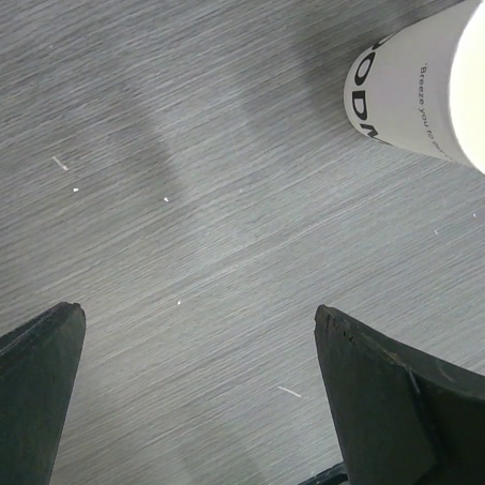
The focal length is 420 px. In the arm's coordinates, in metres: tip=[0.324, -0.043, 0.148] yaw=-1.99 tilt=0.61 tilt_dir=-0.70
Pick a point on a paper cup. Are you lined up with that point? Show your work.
Paper cup: pixel (453, 88)
Going straight down, the gripper lands at: (160, 229)
Error right in the picture ≈ 0.109 m
Error up in the picture ≈ 0.079 m
Picture right, in the arm's axes = (cos(yaw), sin(yaw)) = (cos(-1.99), sin(-1.99)) = (-0.407, -0.913)
Picture up, in the arm's axes = (-sin(yaw), cos(yaw)) = (0.913, -0.407)
Move = error right × picture right + error up × picture up = 0.109 × (-0.407, -0.913) + 0.079 × (0.913, -0.407) = (0.028, -0.132) m
Target = tip + move = (0.324, -0.043) + (0.028, -0.132) = (0.352, -0.175) m
Length of the move = √(0.028² + (-0.132)²) = 0.135 m
Lined up (within 0.02 m)? 0.135 ≥ 0.02, so no
